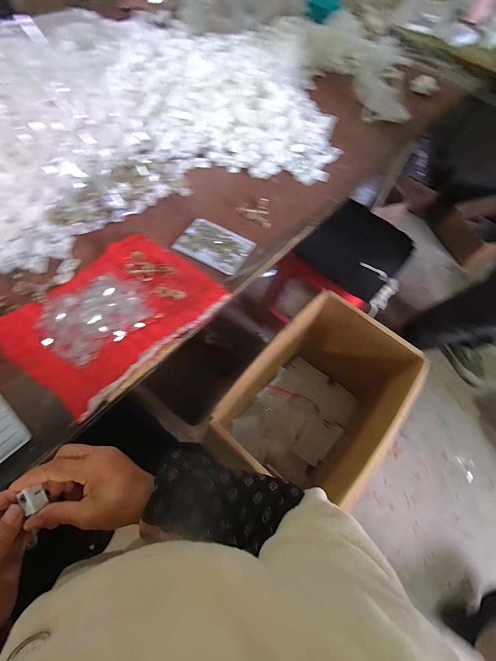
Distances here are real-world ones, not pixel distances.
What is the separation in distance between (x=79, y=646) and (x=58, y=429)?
289 mm

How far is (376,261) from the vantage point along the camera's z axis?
886 millimetres

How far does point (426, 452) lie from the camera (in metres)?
1.148

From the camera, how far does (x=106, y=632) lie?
18.6cm

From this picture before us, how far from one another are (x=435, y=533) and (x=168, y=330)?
115.3 cm

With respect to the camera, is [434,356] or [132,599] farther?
[434,356]

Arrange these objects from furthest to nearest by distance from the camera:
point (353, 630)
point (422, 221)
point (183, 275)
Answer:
point (422, 221), point (183, 275), point (353, 630)

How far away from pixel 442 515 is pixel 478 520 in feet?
0.434

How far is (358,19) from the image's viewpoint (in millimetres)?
1058

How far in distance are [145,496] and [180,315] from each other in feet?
0.908

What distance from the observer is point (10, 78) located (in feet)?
1.699

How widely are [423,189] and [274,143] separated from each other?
1313 mm

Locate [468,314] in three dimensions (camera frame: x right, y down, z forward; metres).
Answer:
(0.691, -0.049, 0.928)

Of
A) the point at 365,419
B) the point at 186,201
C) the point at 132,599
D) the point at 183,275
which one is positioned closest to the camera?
the point at 132,599

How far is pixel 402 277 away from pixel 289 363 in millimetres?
866

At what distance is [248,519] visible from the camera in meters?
0.326

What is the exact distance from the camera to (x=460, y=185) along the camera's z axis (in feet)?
5.174

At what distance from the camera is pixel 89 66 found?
0.650 meters

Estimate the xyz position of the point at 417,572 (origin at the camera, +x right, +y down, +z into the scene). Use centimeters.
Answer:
(54.4, 77.7, 95.0)

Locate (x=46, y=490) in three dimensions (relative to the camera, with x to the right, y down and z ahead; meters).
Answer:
(-0.216, 0.172, 0.319)

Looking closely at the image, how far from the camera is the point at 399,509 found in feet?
3.247

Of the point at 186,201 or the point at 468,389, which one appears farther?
the point at 468,389
